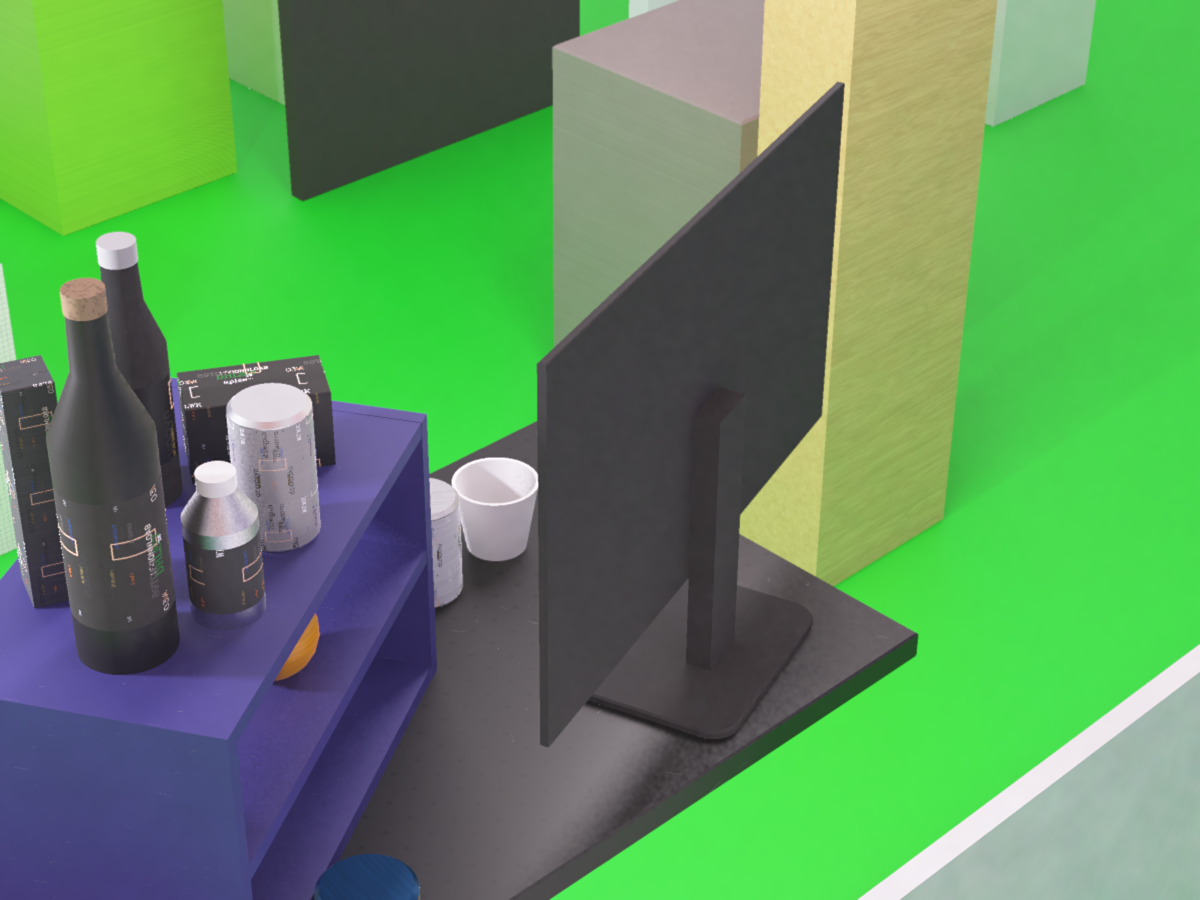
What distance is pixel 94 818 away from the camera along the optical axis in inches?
66.69

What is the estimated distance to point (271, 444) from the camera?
1.75 m

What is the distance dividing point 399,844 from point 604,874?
1.16 m

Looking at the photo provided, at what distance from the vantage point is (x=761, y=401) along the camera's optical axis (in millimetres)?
2148

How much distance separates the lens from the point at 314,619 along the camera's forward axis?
187.3 cm

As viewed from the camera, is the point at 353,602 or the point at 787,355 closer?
the point at 353,602

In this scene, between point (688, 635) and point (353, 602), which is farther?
point (688, 635)

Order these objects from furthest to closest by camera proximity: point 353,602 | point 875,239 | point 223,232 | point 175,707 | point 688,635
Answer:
point 223,232
point 875,239
point 688,635
point 353,602
point 175,707

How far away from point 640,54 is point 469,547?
1672 millimetres

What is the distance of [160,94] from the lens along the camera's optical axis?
4641 millimetres

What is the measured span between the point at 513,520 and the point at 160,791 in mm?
666

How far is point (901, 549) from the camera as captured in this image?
145.82 inches

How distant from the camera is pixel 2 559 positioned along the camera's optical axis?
366.3cm

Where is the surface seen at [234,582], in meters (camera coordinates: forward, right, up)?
(1.705, -0.272, -0.099)

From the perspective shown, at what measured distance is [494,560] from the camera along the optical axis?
7.513ft

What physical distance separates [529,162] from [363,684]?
9.663 ft

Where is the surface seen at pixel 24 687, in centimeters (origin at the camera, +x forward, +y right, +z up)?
(166.7, -41.9, -17.3)
